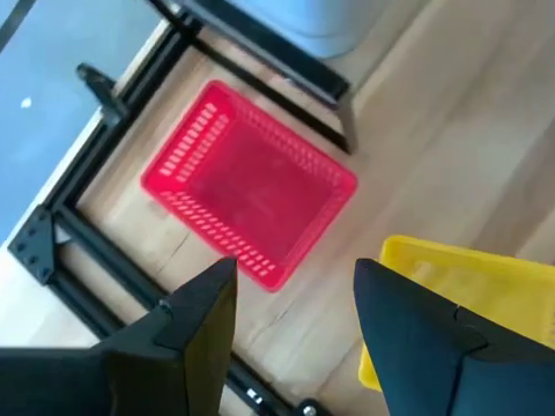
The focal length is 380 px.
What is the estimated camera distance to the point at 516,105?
0.323 metres

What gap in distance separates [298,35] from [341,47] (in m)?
0.027

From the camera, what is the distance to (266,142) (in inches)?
14.15

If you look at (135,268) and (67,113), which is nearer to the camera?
(135,268)

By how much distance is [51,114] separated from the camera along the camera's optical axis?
1.339 metres

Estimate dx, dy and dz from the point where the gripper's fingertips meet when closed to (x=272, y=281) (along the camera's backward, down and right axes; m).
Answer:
(-0.194, 0.040, -0.012)

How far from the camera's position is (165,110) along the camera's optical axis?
1.255 feet

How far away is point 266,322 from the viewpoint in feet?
1.149

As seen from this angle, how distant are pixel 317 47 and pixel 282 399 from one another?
299mm

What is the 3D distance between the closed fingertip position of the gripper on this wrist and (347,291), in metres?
0.242

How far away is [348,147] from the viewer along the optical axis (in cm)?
31.0

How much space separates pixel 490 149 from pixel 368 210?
0.116 metres

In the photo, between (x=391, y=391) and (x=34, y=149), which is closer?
(x=391, y=391)

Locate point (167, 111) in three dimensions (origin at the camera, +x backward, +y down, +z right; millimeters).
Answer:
(-382, -99, -114)

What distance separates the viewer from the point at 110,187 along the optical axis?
15.29 inches

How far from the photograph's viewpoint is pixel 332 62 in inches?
8.09

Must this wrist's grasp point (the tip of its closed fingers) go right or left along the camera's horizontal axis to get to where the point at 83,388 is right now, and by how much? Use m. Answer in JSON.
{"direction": "left", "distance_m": 0.026}

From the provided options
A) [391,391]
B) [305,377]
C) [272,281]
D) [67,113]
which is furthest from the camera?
[67,113]

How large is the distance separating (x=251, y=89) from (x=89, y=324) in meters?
0.284

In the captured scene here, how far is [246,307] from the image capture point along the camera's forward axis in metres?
0.355

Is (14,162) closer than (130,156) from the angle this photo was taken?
No

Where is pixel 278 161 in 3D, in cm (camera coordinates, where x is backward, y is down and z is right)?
(-35.6, -4.4, 0.0)

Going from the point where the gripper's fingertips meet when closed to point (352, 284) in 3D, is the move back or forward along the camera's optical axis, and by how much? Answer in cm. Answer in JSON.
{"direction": "forward", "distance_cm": 22.9}

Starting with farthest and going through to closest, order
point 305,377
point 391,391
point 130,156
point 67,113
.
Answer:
point 67,113
point 130,156
point 305,377
point 391,391

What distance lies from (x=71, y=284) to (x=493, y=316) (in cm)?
39.4

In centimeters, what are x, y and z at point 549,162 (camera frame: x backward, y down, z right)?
(-31.5, -3.8, 22.7)

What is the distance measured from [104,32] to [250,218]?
1290 mm
